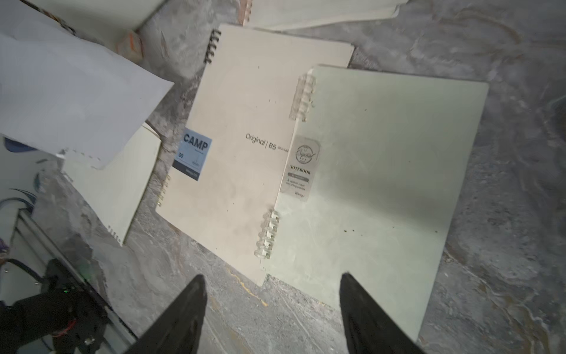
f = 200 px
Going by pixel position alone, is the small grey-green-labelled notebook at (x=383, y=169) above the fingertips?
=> yes
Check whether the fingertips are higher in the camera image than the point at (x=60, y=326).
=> yes
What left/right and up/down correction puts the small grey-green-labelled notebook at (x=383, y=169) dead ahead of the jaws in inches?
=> 4.1 right / 0.2 up
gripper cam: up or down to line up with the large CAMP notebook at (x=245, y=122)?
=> up
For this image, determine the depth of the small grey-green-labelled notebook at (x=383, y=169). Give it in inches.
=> 7.5
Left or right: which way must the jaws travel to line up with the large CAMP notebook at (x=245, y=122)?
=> left
